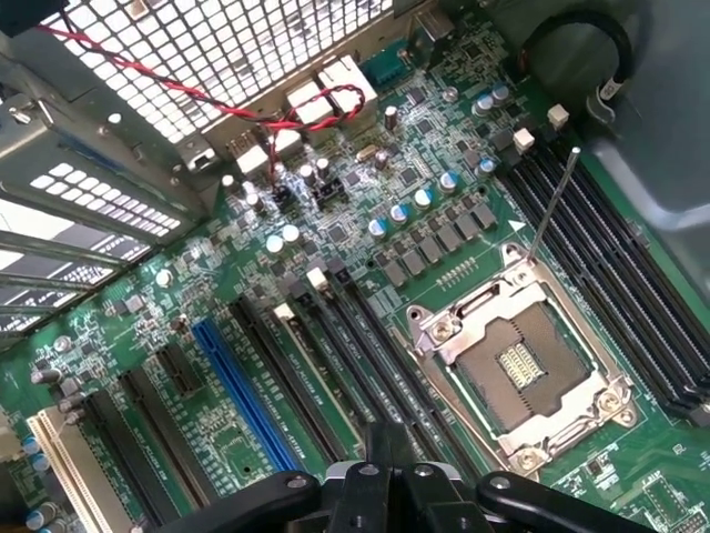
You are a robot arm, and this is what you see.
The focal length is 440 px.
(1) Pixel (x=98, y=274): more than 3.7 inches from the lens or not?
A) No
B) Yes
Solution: B
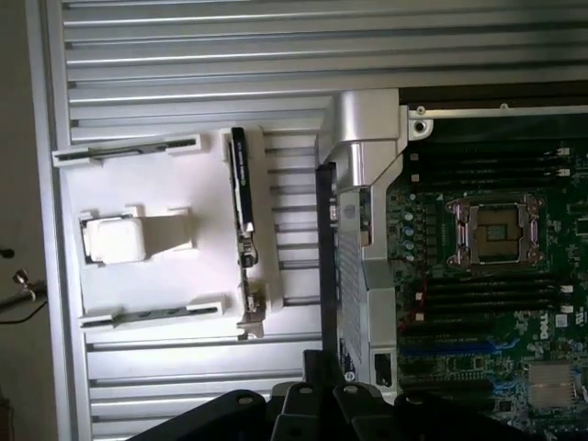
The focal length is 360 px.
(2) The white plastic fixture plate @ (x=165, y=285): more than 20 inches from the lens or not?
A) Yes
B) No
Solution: B
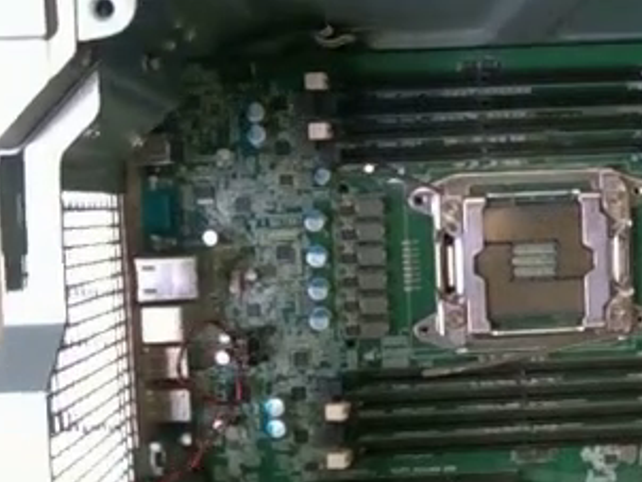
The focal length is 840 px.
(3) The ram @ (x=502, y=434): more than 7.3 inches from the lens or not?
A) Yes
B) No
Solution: A
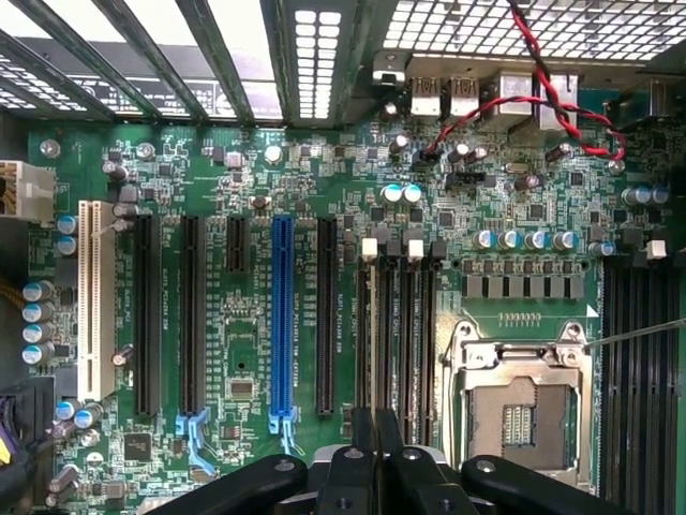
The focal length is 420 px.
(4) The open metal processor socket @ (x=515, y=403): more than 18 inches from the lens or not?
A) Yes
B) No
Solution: B
